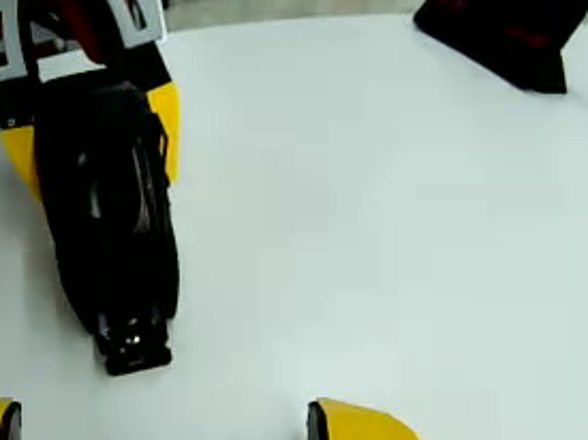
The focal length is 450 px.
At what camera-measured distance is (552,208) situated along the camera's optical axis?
0.788 feet

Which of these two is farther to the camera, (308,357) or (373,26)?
(373,26)

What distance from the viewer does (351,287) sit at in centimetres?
19.4

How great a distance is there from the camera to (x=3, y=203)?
23.1cm

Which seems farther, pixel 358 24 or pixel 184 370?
pixel 358 24

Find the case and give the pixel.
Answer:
(112, 214)

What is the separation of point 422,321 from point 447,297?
19 millimetres

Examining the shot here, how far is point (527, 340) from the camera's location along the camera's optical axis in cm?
17.1

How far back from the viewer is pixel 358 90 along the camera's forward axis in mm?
363

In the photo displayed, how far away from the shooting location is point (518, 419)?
144 mm

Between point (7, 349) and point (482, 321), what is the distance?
197 mm

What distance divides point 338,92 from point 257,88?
2.65 inches

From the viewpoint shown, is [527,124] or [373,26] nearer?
[527,124]

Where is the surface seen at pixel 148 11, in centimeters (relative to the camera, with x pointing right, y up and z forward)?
(-6.5, 10.0, 19.1)

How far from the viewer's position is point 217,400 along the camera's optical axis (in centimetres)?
14.9

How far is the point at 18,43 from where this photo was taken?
17.1 cm

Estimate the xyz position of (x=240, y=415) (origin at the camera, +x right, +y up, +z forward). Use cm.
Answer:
(-1.5, -6.7, 14.5)

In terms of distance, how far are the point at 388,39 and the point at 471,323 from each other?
40.0 centimetres
